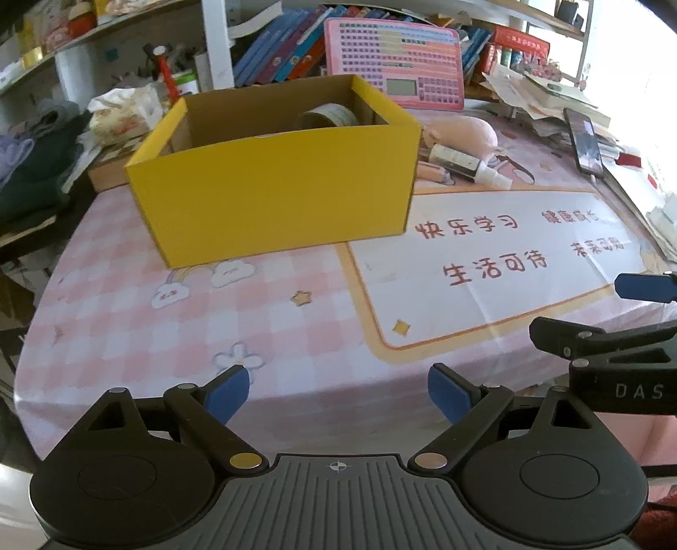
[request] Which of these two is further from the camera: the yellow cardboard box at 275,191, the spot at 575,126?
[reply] The spot at 575,126
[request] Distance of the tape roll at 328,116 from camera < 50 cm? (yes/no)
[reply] Yes
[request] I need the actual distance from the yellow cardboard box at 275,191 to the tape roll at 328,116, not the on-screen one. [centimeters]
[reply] ~15.2 cm
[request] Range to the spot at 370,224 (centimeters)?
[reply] ~29.3 cm
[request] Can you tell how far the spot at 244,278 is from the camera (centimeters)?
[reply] ~27.3 cm
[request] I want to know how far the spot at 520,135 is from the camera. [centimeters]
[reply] ~55.3 cm
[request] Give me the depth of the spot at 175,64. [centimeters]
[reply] ~52.2 cm
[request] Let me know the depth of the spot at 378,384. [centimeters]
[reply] ~21.6 cm
